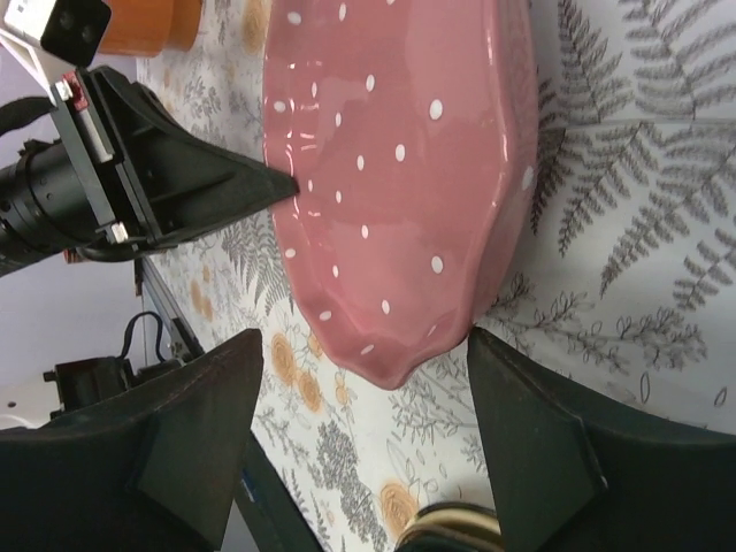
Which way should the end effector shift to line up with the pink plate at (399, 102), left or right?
right

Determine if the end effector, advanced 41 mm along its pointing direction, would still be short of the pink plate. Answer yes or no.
yes

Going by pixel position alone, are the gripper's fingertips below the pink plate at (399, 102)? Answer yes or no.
yes

